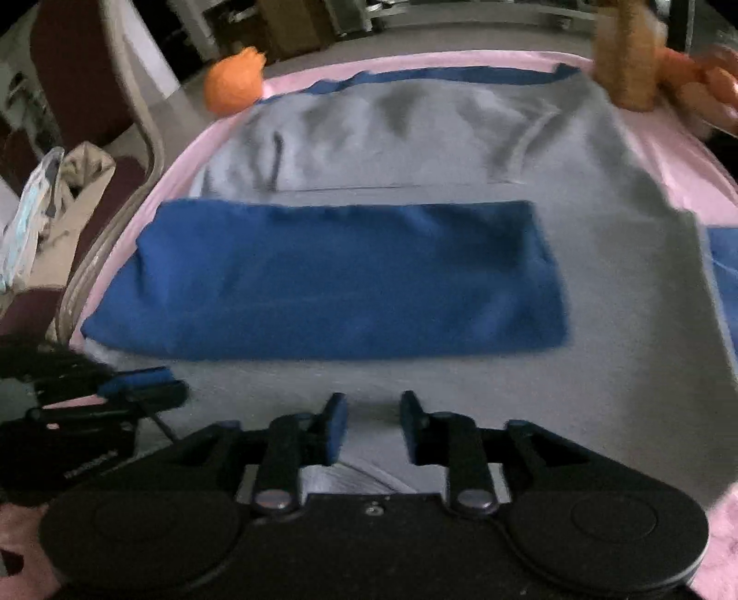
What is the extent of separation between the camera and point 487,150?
0.24 meters

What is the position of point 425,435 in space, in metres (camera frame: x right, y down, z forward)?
(0.014, 0.033, 0.092)

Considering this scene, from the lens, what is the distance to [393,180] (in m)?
0.24

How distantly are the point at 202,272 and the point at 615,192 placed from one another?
0.31 metres

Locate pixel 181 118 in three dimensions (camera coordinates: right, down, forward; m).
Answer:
(-1.342, -1.386, 1.798)

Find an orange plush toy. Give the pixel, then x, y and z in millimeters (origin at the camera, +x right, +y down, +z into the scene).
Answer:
[235, 83], at (-191, -320, 357)

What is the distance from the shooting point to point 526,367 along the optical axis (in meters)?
0.16

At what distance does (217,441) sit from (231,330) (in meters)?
0.13

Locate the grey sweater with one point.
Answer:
[599,295]

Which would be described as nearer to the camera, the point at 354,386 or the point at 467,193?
the point at 354,386

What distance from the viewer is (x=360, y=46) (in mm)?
1558

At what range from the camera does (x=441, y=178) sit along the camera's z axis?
23.3 centimetres

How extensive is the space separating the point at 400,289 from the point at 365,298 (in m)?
0.02

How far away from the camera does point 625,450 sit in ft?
0.42

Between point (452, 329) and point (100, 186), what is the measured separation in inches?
19.22

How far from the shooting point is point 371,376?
169mm

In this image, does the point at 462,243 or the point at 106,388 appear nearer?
the point at 106,388

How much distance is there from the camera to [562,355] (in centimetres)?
15.8

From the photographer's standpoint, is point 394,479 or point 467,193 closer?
point 394,479

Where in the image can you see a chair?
[115, 93]
